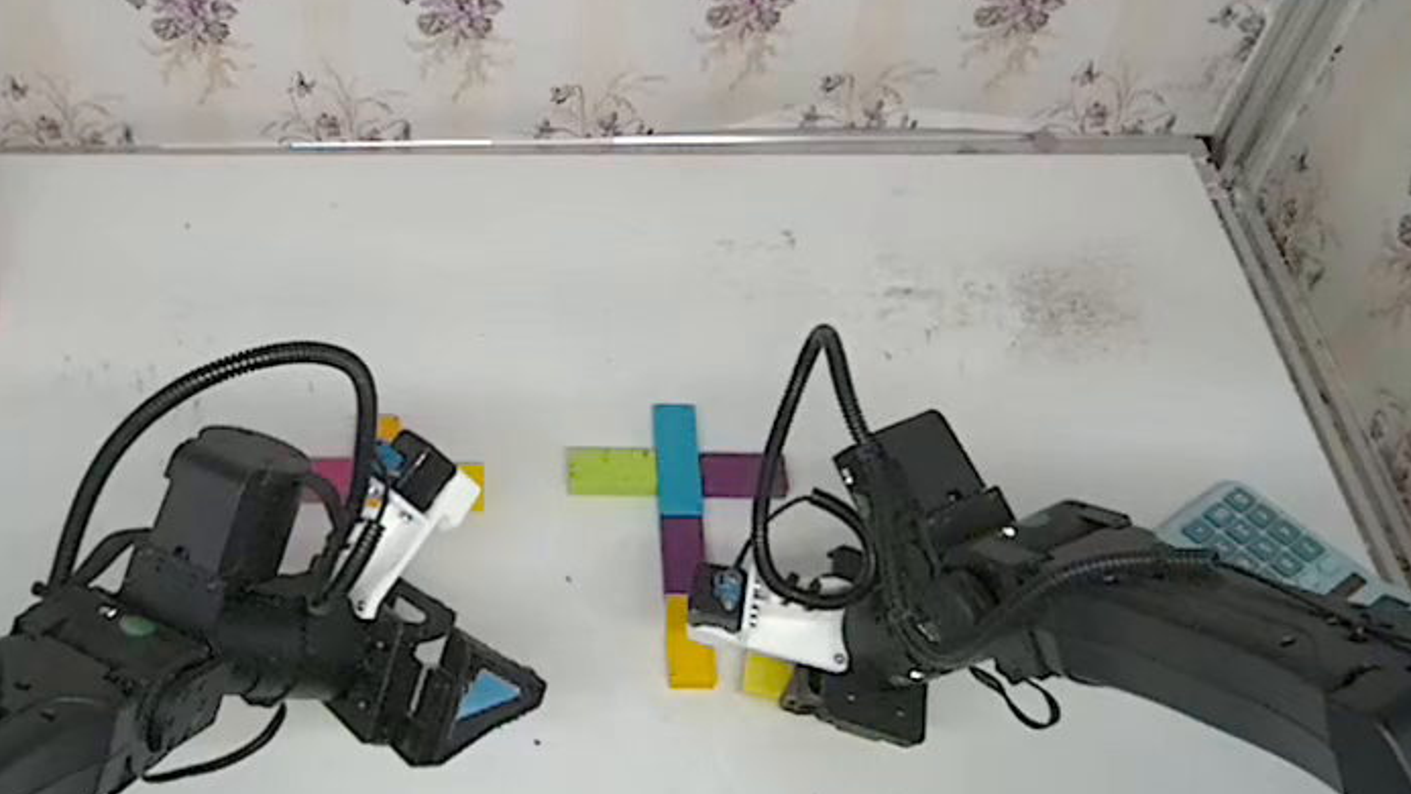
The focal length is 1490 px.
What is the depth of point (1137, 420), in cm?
107.6
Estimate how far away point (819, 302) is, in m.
1.14
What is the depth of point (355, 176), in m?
1.26
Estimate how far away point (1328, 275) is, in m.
1.19
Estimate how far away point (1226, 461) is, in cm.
105.2
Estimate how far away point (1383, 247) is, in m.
1.11
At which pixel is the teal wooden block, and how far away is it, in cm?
(674, 430), 105.7 cm
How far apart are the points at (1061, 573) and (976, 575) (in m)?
0.05
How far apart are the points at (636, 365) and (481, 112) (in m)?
0.28
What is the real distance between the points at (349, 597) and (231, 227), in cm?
51.1
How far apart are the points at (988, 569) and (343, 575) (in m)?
0.33
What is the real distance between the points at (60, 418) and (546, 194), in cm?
44.6
